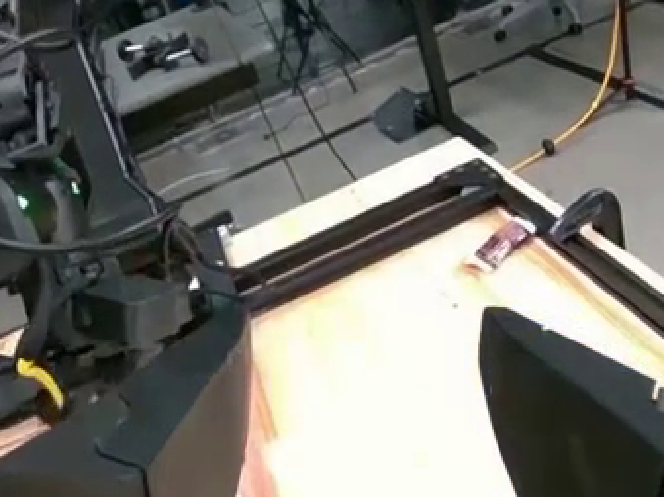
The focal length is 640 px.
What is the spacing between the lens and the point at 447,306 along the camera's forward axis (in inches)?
23.76

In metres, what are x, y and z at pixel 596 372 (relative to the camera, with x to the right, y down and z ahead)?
(0.033, 0.015, 0.080)

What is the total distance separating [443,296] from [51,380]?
0.363m

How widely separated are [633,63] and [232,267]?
251.6cm

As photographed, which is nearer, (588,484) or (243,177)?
(588,484)

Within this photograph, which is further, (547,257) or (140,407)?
(547,257)

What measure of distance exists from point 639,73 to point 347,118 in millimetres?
1324

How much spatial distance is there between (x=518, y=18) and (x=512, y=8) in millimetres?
78

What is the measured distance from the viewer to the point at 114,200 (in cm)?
53.8

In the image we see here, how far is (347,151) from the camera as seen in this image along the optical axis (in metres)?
2.910

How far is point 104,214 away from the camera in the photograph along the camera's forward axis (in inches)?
21.12

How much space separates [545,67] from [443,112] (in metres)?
0.602

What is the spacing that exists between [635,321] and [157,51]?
902mm

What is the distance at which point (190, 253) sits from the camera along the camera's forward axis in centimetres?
65.1

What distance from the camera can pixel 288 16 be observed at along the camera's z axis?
351.6 centimetres

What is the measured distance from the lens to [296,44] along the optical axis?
141.19 inches

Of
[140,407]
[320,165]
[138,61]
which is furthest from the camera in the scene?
[320,165]

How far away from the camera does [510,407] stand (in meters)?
0.095

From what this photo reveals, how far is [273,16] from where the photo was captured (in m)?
3.534

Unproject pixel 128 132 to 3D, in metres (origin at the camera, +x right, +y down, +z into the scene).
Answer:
(-0.335, -0.192, 1.027)

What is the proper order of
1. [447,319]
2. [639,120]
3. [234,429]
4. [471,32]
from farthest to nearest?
[471,32] → [639,120] → [447,319] → [234,429]

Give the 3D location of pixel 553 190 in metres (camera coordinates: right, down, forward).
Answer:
(0.746, -0.196, 2.155)

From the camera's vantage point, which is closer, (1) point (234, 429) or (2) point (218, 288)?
(1) point (234, 429)
